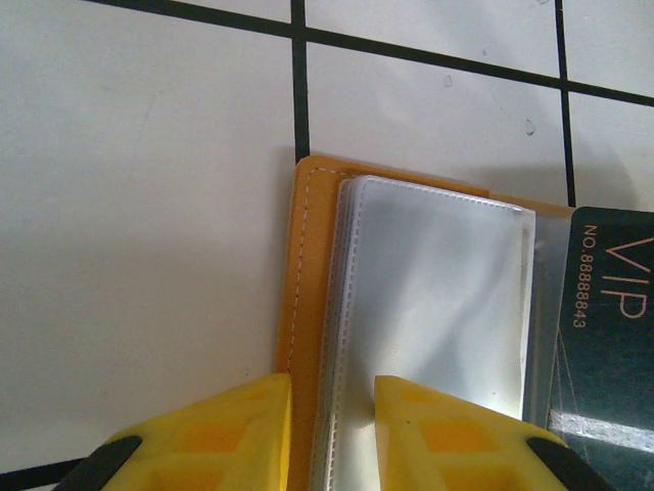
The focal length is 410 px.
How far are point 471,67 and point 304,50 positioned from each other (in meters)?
0.056

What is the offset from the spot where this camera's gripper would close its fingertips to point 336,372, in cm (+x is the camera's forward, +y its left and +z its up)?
(0.0, -0.1, 0.5)

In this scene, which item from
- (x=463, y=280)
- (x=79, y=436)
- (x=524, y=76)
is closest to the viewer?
(x=79, y=436)

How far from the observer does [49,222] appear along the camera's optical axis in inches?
3.21

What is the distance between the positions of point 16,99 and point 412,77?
97mm

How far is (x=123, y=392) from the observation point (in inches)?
3.35

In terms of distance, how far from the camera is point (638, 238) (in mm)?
99

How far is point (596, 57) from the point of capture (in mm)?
150

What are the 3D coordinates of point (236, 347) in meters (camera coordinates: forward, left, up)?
(0.094, 0.021, -0.023)

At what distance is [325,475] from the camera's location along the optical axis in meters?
0.094

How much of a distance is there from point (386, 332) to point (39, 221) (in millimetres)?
79

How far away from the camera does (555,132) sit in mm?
139

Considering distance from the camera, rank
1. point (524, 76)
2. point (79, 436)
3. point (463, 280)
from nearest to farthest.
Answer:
point (79, 436), point (463, 280), point (524, 76)

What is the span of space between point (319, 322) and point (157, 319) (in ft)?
0.121

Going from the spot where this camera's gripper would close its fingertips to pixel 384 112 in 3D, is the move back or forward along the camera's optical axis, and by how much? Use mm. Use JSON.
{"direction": "forward", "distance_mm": 19}

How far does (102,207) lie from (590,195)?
0.155 meters

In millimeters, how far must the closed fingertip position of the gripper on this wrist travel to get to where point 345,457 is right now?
16

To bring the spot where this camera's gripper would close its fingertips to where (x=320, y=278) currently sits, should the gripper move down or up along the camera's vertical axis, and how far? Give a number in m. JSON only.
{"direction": "up", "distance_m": 0.027}

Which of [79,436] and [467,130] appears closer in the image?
[79,436]

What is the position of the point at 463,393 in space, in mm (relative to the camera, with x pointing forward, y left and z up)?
(104, -36, -37)

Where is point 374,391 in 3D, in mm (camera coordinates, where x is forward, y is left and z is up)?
(94, -11, -33)

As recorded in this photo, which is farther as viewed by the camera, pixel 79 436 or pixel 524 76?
pixel 524 76

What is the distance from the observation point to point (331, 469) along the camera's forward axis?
0.094m

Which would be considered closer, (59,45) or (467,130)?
(59,45)

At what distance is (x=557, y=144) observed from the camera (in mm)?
139

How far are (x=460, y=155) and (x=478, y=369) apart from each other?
0.062 m

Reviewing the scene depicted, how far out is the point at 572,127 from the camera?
14.3 cm
